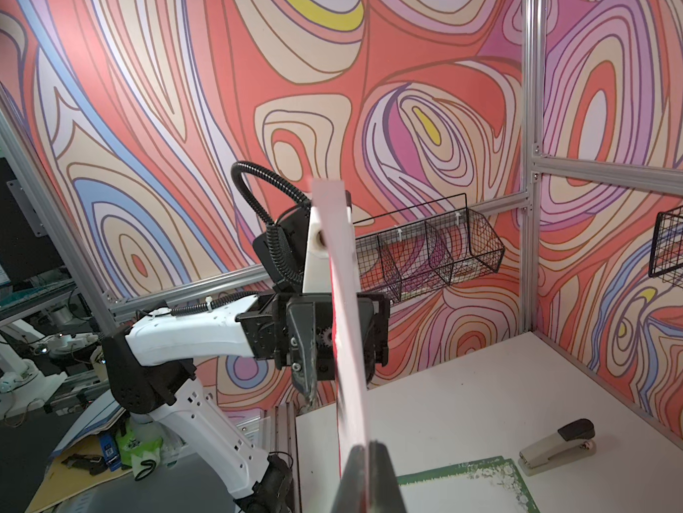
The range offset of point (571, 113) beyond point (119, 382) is 20.5 cm.
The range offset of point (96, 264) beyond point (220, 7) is 9.6 cm.
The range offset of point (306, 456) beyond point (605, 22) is 17.5 cm.
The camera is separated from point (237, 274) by 77.0 cm.
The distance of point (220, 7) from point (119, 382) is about 59.5 cm.
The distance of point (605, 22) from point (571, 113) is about 15.3 cm.
